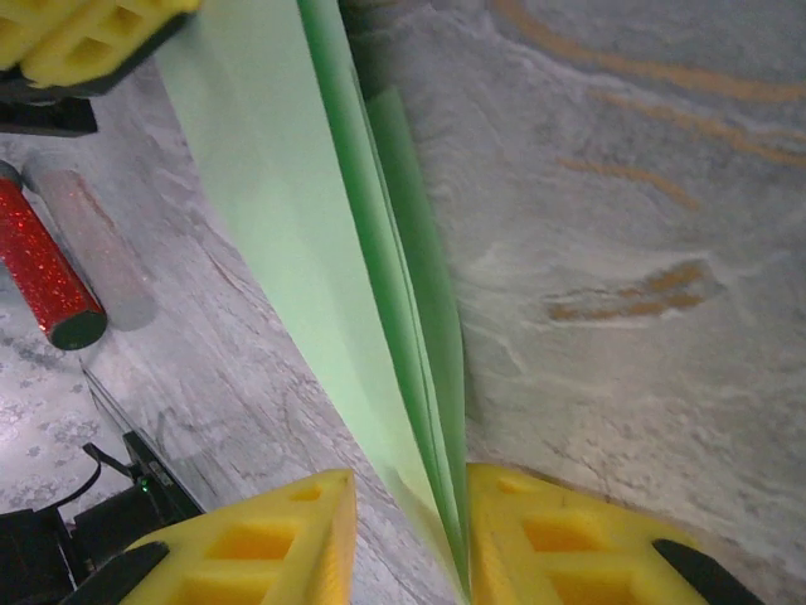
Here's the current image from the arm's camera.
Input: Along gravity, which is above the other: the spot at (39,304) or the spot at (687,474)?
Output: The spot at (39,304).
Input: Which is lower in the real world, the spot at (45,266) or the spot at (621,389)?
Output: The spot at (621,389).
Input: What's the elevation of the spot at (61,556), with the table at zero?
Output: 3.2 in.
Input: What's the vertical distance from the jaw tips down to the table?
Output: 0.6 in.
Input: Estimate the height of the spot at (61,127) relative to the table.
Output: 1.2 in.
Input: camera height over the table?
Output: 2.5 in.
